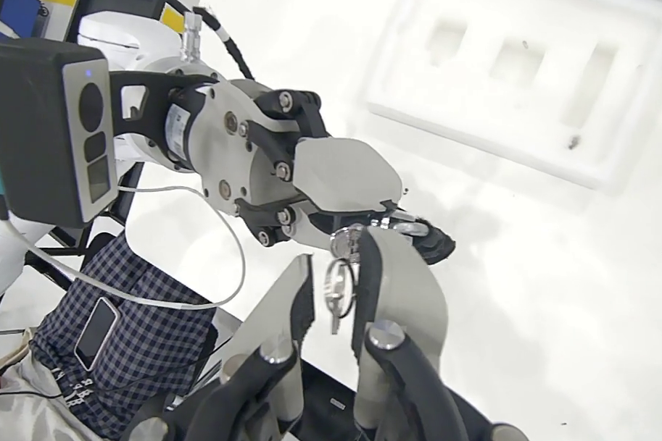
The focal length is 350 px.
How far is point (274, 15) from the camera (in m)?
0.53
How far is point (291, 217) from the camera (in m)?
0.18
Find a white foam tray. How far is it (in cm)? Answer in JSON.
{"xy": [538, 69], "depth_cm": 38.9}
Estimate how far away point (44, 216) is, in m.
0.14
